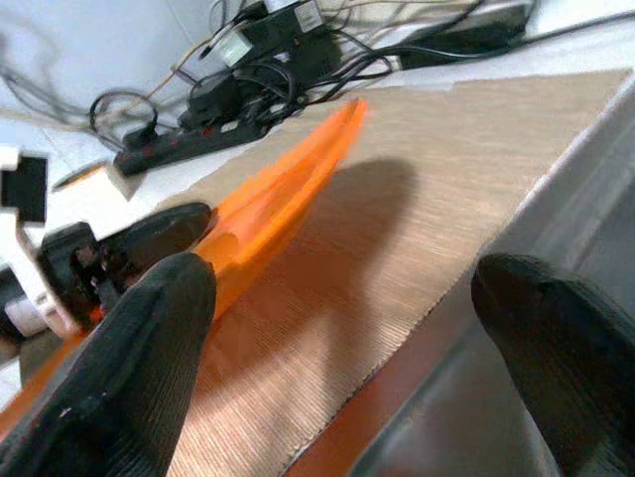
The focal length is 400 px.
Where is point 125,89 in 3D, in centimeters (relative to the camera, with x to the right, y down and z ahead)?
(-32.9, -24.2, 67.4)

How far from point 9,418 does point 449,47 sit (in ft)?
1.638

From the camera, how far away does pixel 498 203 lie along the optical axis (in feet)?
0.723

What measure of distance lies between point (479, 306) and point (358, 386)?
0.076 m

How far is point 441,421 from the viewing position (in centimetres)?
13.7

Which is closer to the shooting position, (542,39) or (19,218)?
(19,218)

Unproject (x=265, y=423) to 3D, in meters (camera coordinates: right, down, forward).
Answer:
(-0.021, 0.078, 0.158)

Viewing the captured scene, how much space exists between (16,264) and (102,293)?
49mm

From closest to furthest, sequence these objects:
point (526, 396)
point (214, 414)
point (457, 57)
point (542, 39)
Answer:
point (526, 396), point (214, 414), point (542, 39), point (457, 57)

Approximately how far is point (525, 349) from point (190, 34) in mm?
796

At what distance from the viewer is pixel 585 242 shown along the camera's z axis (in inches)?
7.29

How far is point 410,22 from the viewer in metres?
0.539

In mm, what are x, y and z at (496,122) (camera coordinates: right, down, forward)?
(137, -83, 300)

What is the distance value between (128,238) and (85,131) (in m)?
0.501

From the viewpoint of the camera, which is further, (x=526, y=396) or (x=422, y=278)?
(x=422, y=278)

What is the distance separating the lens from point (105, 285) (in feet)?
0.803

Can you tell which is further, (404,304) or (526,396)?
(404,304)

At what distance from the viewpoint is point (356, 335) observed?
178mm

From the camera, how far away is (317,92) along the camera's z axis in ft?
1.771

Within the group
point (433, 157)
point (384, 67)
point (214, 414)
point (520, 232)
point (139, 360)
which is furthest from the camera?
point (384, 67)

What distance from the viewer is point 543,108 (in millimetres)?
289

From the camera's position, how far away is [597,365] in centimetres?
6.1
